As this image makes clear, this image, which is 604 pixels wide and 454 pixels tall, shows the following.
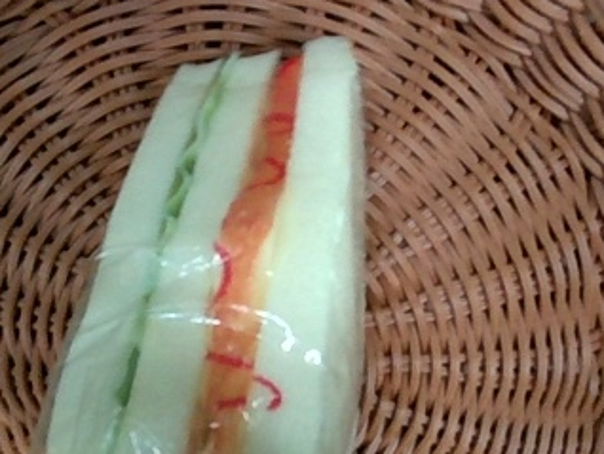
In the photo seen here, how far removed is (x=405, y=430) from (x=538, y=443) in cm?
3.9

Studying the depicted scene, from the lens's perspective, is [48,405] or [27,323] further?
[27,323]

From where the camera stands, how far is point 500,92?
19.7 cm

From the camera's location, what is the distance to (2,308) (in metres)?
0.212

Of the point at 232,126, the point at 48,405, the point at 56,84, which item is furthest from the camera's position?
the point at 56,84

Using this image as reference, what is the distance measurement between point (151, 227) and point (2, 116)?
0.073 meters

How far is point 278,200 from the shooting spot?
0.156 metres

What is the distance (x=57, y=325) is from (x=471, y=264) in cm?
12.0

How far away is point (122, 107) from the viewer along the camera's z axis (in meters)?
0.203

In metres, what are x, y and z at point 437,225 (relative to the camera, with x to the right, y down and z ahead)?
(0.038, 0.000, 0.208)

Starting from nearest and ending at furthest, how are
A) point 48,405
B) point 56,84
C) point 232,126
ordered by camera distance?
1. point 48,405
2. point 232,126
3. point 56,84

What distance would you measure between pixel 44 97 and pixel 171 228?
0.071 metres

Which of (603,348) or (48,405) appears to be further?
(603,348)

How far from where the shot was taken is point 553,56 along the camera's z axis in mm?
185

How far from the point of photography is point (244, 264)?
14.9 centimetres

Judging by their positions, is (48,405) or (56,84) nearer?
(48,405)

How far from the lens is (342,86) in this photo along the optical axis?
17.6 centimetres

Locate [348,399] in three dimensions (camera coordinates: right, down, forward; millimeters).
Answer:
(10, 36, 152)

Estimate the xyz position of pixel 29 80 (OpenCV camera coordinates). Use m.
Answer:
(-0.074, -0.040, 0.198)

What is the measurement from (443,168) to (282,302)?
7.8 cm

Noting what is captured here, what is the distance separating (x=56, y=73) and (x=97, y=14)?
0.065 feet

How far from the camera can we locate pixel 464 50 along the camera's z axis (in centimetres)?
19.6

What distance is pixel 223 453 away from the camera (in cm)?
13.5
